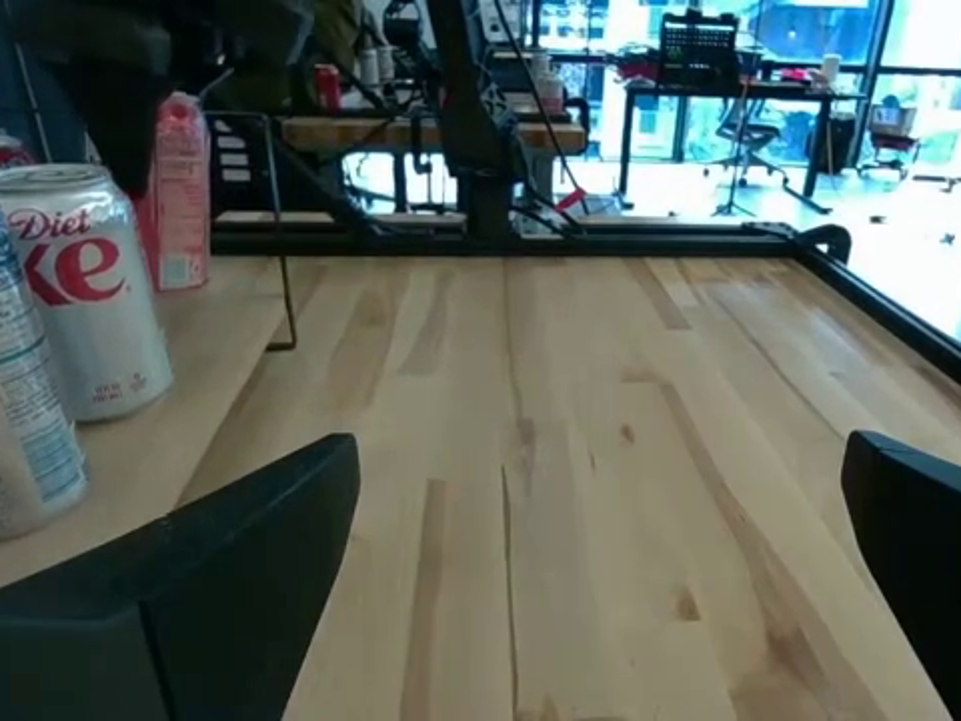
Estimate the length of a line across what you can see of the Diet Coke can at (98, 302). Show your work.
Real size ≈ 12.4 cm
Edges: (51, 165), (135, 410)
Size in the image = √((135 − 51)² + (410 − 165)²) = 259 px
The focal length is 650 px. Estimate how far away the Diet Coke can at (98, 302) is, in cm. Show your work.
Distance from the camera = focal length × real size / size in the image = 650 × 12.4 / 259 = 31.1 cm
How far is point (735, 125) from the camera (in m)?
3.857
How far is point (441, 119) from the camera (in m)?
0.671
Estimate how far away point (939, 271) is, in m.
3.623
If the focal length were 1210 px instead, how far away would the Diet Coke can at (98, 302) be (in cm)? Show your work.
Distance from the camera = focal length × real size / size in the image = 1210 × 12.4 / 259 = 57.9 cm
